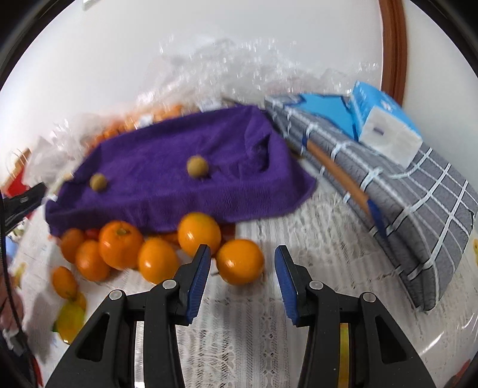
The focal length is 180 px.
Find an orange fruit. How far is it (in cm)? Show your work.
Location: (239, 259)
Opposite edges: (217, 268), (263, 254)
Apparent size = √((263 − 217)² + (268 − 254)²) = 48 px
Physical size ≈ 3.2 cm
Distance = focal length × physical size ÷ apparent size = 180 × 3.2 ÷ 48 = 12.0 cm
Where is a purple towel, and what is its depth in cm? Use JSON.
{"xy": [151, 166], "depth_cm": 23.8}
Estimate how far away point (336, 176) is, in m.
0.162
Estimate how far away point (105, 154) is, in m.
0.281
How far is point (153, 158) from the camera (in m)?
0.253
